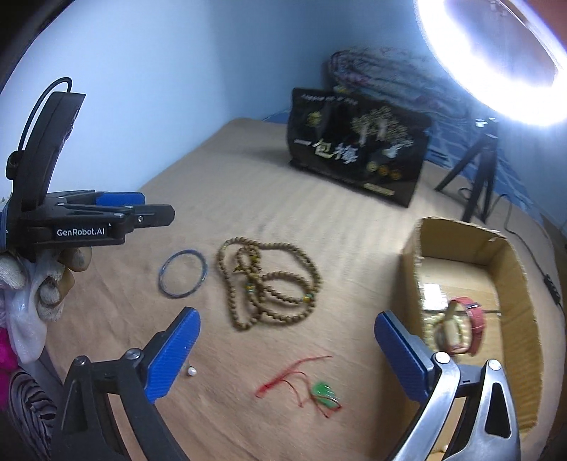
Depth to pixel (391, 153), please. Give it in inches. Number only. 10.8
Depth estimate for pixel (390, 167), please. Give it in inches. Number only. 11.2
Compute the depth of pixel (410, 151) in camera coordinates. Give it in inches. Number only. 10.1
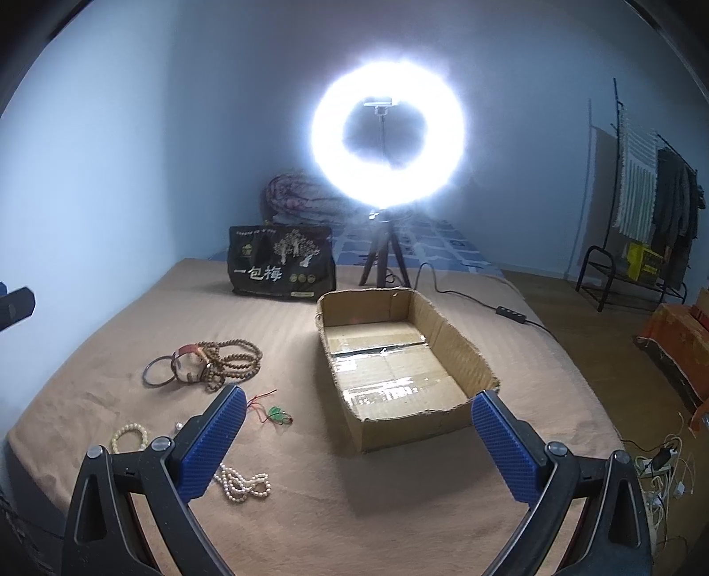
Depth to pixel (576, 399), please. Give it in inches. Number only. 12.0
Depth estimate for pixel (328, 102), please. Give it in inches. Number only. 15.4
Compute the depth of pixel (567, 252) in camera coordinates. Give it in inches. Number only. 65.1
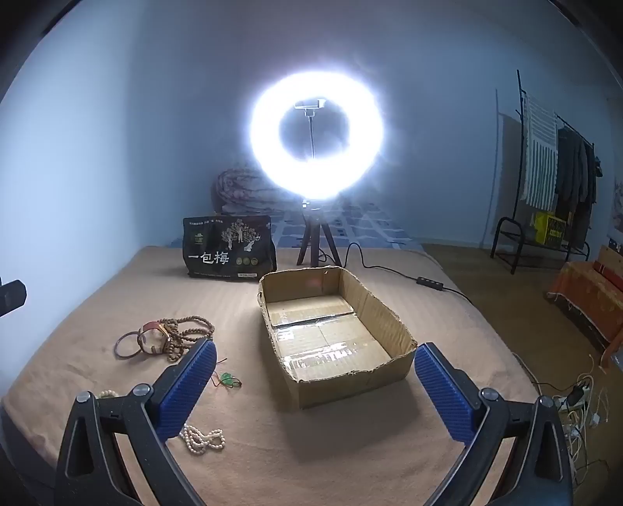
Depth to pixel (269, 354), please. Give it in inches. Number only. 13.5
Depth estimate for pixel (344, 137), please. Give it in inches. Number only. 17.6
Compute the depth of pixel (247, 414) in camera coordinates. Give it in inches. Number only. 9.7
